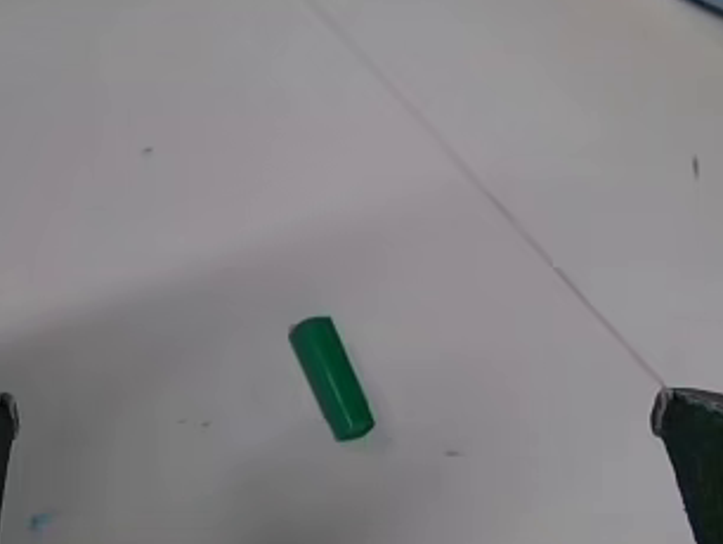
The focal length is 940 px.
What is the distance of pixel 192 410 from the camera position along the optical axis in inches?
8.94

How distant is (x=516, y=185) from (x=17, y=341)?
0.724 feet

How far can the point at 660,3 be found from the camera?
1.837 feet

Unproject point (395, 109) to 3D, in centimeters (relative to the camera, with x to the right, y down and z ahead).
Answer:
(1.2, -6.1, 36.9)

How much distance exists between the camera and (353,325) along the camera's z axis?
27.7 cm

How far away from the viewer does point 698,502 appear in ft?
0.329

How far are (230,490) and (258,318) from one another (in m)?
0.059

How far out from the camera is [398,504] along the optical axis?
0.239 m

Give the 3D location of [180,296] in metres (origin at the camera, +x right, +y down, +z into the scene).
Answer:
(-0.049, 0.007, 0.250)

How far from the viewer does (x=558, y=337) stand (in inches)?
12.81

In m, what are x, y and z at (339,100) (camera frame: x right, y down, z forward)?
(-0.009, -0.062, 0.355)

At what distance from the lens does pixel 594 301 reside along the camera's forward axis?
13.83 inches

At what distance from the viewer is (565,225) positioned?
0.375 m

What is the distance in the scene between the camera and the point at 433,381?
0.278 m

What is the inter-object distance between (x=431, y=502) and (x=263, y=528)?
0.051 metres
